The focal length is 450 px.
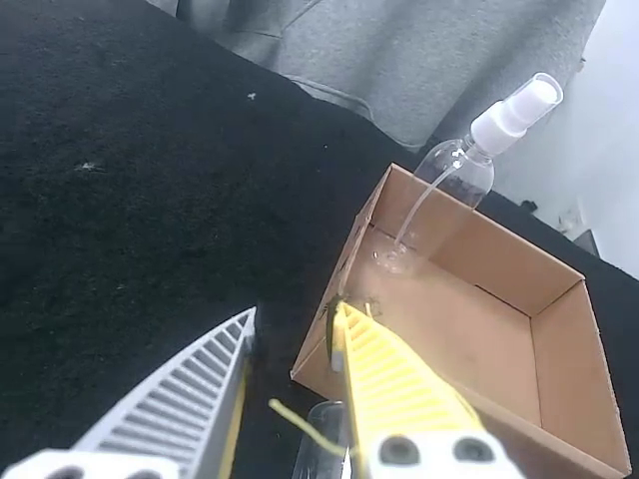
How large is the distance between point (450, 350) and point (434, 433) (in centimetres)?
21.4

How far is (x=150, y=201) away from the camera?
0.28 m

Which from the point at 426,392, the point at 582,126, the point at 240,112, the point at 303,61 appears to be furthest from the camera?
the point at 582,126

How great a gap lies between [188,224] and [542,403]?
23.9 cm

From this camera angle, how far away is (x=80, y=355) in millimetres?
201

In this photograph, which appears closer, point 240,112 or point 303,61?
point 240,112

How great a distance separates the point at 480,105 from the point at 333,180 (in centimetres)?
28.2

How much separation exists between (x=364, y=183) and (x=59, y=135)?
0.23 meters

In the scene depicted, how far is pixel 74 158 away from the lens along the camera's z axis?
276 mm

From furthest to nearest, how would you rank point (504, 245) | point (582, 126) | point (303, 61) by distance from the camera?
point (582, 126)
point (303, 61)
point (504, 245)

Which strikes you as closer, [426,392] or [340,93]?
[426,392]

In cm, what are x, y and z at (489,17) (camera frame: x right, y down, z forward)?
(18.9, -22.5, 47.3)

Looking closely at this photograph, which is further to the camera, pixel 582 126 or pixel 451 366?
pixel 582 126

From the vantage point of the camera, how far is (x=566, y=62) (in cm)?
49.6

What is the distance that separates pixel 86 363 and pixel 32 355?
0.02 metres

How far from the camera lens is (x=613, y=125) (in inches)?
44.33

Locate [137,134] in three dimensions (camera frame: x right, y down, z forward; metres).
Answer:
(-0.117, -0.069, 0.313)

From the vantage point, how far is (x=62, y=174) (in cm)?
26.5

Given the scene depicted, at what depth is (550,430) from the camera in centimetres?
25.4

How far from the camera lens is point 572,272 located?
298mm

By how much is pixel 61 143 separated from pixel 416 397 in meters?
0.27

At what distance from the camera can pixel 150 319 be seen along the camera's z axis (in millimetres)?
224

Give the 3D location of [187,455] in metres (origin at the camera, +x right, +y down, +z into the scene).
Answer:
(-0.021, 0.038, 0.078)
